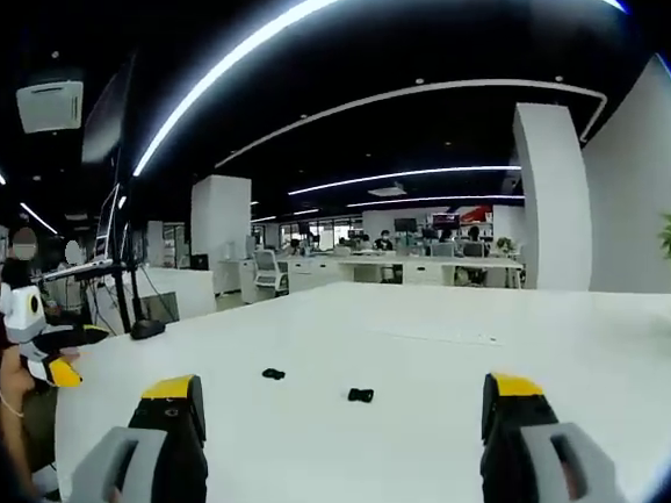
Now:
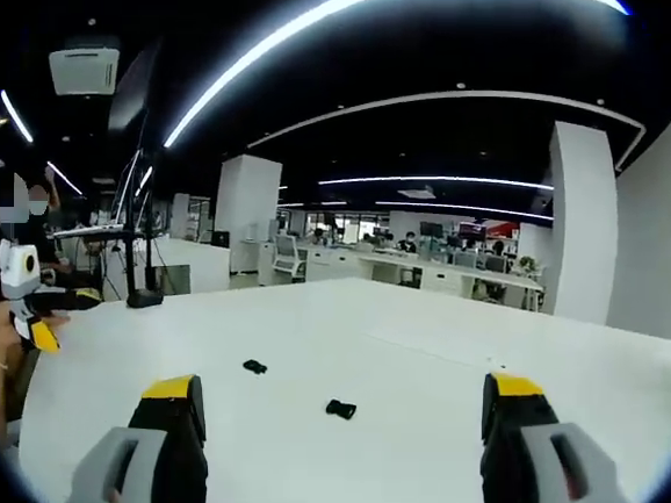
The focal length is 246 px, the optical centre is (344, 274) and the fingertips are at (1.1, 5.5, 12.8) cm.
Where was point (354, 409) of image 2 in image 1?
[372, 393]
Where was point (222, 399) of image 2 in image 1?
[251, 406]
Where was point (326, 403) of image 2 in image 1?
[347, 392]
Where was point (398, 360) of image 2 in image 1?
[400, 348]
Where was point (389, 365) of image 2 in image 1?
[393, 353]
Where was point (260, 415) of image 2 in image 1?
[291, 413]
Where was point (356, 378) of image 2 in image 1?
[367, 366]
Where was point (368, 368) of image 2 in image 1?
[375, 359]
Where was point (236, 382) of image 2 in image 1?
[259, 390]
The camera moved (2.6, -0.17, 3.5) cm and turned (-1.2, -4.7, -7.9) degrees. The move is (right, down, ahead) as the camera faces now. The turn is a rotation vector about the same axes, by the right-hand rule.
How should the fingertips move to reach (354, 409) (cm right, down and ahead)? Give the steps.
Match in image 1: (372, 393)
Lens distortion: significant, but it mostly cancels in the depth
With the camera's turn undone = (372, 393) rotated by (1.2, 4.7, 7.9) degrees = (376, 392)
Shift in x = 376 - 354 = 22 px
Pixels from centre = 376 - 344 = 32 px
Depth = (focal length · move right - pixels from centre · move ahead) / shift = (246 · 2.6 - 32 · 3.5) / 22 = (639.6 - 112) / 22 = 527.6 / 22 = 24.0 cm
Right of the camera ≈ 1.2 cm
Down from the camera ≈ 14.9 cm
Offset = (right, down, depth) - fingertips = (1.2, 14.9, 24.0) - (1.1, 5.5, 12.8) = (0.1, 9.4, 11.2) cm
If I closed now, would that point be between the fingertips? no
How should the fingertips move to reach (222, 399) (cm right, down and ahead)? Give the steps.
Match in image 1: (251, 406)
Lens distortion: too large to triangulate
Estimated depth ≈ 22.0 cm
Right of the camera ≈ -13.4 cm
Down from the camera ≈ 13.7 cm
Offset = (right, down, depth) - fingertips = (-13.4, 13.7, 22.0) - (1.1, 5.5, 12.8) = (-14.5, 8.2, 9.2) cm
If I closed now, would that point be between the fingertips? no
